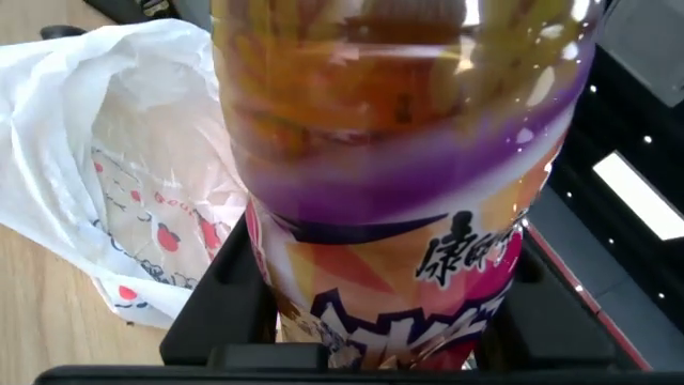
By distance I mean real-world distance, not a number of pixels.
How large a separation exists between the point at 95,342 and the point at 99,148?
7.80 inches

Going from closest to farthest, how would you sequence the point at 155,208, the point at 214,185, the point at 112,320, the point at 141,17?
the point at 112,320 → the point at 155,208 → the point at 214,185 → the point at 141,17

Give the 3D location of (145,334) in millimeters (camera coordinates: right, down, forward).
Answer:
(-147, 106, 263)

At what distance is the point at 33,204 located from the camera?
221mm

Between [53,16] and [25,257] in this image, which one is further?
[53,16]

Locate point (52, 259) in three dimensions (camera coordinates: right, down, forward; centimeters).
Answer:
(-19.3, 4.4, 23.5)

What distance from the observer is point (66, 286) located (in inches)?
9.16

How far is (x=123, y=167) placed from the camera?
36.6cm

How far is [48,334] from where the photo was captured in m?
0.206

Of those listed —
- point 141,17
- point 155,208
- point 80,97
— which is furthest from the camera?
point 141,17

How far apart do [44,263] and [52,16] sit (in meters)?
0.369

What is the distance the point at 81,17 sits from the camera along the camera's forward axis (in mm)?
495

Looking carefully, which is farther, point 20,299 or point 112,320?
point 112,320

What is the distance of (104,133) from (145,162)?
0.188 ft

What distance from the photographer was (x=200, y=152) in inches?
18.03

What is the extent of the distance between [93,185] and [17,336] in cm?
13.9

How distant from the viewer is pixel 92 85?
0.307 m

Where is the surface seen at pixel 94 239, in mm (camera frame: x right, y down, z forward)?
(-174, 32, 247)

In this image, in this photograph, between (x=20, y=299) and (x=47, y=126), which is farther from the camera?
(x=47, y=126)

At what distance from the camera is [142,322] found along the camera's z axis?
0.259 m

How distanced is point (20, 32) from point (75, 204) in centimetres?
23.7

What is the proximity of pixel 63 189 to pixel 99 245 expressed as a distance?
51 millimetres

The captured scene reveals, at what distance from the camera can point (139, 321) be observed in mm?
258
